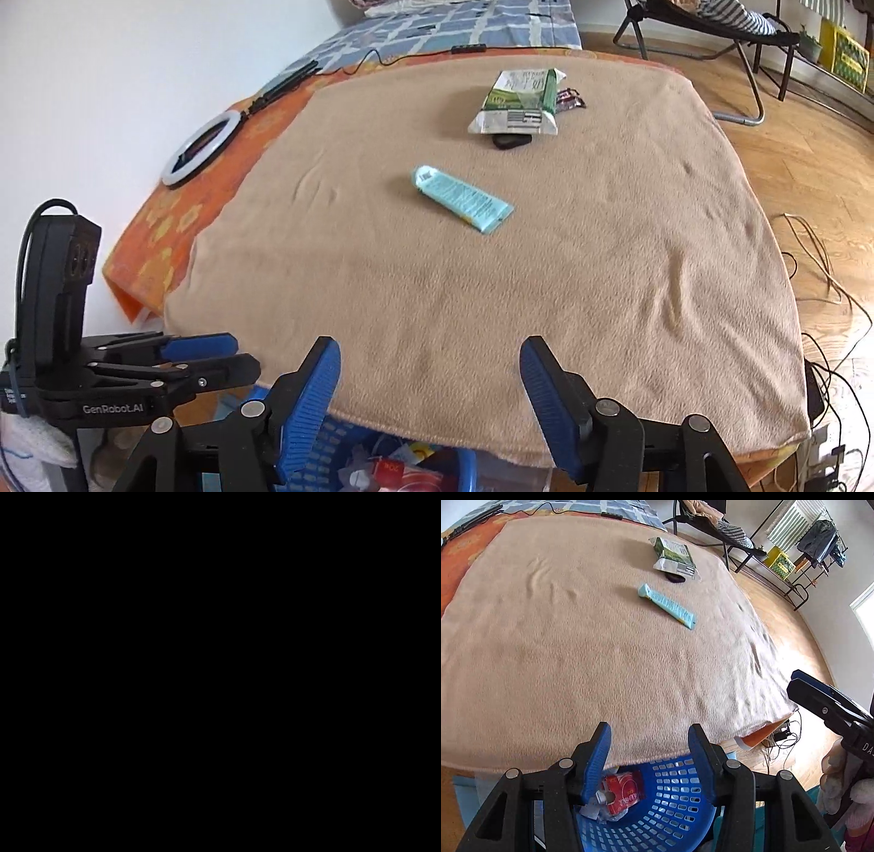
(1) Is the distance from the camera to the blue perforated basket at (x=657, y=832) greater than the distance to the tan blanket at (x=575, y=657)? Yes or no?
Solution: yes
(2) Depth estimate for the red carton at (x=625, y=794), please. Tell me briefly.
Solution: 34 centimetres from the camera.
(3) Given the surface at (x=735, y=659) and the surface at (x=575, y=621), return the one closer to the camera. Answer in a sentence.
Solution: That would be the surface at (x=575, y=621).
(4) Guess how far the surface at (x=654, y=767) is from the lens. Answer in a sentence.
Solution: I'd say 39 centimetres.
